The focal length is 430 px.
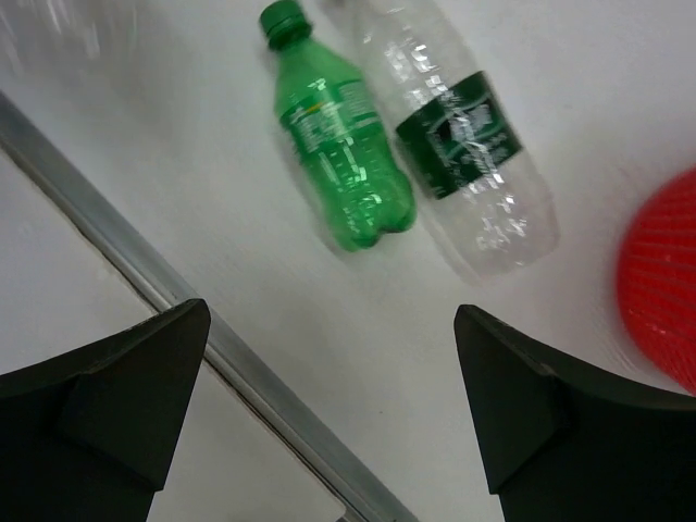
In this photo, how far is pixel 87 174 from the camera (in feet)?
1.049

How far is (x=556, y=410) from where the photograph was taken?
0.079 m

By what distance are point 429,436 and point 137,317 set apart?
9.79 inches

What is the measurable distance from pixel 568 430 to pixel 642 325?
0.899ft

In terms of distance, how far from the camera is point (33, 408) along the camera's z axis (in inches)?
2.71

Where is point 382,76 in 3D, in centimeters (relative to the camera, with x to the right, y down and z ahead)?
(2.1, -11.7, 25.9)

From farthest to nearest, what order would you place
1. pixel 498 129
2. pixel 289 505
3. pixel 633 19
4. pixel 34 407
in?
pixel 289 505 > pixel 633 19 > pixel 498 129 > pixel 34 407

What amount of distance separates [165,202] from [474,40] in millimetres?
254

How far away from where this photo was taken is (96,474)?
0.087m

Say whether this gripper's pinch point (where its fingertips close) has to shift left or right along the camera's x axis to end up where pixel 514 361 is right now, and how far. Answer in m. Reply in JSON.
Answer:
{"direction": "right", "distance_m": 0.045}

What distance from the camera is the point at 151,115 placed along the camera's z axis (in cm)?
31.2

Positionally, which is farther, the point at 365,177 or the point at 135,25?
the point at 135,25

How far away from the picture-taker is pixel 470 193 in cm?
25.9

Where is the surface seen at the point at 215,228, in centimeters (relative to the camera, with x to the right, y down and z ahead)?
(-10.0, -2.9, 32.3)

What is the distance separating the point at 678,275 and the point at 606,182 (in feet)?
0.297

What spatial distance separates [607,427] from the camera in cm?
6.4

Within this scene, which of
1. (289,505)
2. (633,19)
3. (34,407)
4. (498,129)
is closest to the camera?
(34,407)

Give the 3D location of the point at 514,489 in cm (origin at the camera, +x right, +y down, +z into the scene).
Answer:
(3.9, 5.2, 9.9)

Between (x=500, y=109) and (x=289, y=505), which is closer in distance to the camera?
(x=500, y=109)

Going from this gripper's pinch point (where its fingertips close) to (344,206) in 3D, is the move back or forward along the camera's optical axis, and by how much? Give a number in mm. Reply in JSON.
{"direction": "forward", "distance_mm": 121}

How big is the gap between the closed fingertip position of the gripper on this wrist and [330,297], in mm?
178

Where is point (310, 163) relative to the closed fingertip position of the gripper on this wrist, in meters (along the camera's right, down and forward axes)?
(-0.017, -0.081, 0.116)

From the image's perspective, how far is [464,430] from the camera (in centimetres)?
33.9

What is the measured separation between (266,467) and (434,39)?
334mm

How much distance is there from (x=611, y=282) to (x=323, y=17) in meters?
0.288

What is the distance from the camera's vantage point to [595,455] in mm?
67

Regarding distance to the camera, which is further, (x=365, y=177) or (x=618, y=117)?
(x=618, y=117)
